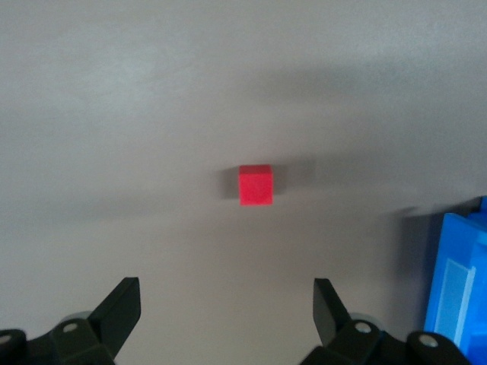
Q: From what the wrist cam shows, up or down to be dead-on the red cube? Answer in a sentence.
A: The gripper should go up.
Q: How far from the camera would you say the red cube is? Tell me briefly.
A: Close to 30.1 cm.
Q: Determine the left-right offset of the red cube from the fingertips. Answer in a sentence.
A: My estimate is 1.9 cm to the right.
